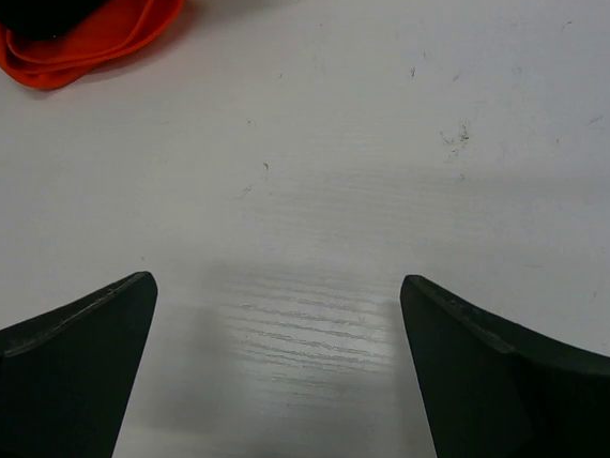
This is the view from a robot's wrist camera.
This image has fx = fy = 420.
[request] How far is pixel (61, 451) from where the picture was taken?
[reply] 0.089 metres.
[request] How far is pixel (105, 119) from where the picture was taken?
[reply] 0.227 metres.
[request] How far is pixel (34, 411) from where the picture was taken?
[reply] 0.080 metres.
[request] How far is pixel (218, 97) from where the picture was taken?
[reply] 0.224 metres.
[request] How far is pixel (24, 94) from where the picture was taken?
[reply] 0.240 metres.
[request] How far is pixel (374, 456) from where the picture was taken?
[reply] 0.157 metres.
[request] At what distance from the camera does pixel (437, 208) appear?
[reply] 0.190 metres.
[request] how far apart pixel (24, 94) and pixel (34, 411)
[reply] 0.226 metres.
